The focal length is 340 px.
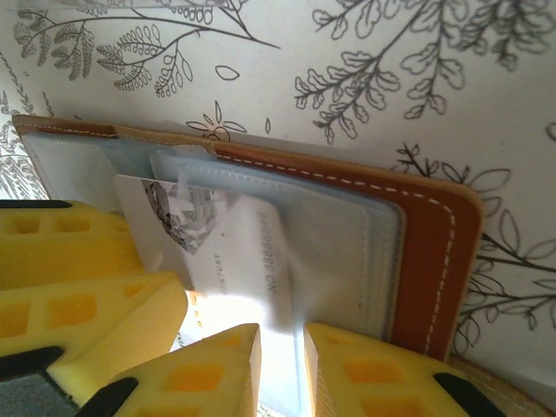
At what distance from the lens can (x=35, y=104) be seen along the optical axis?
135 millimetres

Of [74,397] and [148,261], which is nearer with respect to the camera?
[74,397]

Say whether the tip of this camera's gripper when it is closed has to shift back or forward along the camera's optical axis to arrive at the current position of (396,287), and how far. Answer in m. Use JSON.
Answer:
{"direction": "back", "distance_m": 0.025}

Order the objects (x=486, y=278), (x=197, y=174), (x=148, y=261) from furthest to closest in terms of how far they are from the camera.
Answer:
(x=148, y=261) > (x=197, y=174) > (x=486, y=278)

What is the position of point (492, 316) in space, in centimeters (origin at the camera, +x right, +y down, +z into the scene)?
(4.1, 2.1, 6.5)

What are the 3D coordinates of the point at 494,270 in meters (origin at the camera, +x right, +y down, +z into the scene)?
(0.039, 0.011, 0.061)

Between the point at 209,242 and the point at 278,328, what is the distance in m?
0.031

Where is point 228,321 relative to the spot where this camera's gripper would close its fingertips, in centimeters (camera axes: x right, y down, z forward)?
(-1.8, 0.0, 1.4)

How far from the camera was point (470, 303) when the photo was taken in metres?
0.067

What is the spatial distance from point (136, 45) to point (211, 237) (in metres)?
0.053

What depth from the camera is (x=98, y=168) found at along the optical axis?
0.356 feet

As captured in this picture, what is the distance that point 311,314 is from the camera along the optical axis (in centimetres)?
8.6

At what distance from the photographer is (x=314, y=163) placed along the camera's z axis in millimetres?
68

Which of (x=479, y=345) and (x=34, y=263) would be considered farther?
(x=34, y=263)

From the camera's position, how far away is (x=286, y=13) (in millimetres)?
60

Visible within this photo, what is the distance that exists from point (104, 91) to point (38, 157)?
4.5 cm

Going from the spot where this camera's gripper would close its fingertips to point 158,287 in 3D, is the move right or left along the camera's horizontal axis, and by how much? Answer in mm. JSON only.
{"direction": "left", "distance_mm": 34}

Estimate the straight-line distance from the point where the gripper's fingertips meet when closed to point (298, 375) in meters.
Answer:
0.018

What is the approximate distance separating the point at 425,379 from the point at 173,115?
83 mm

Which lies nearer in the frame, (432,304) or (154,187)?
(432,304)

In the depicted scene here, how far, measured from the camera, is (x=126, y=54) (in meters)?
0.089

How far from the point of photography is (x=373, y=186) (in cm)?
6.2

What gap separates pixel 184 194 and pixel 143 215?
0.021 meters

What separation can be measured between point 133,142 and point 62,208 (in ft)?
0.132

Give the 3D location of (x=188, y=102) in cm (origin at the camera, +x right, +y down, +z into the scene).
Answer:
(-2.3, -2.6, 8.4)

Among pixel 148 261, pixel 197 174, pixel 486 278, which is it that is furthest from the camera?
pixel 148 261

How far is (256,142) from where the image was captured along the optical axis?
0.256ft
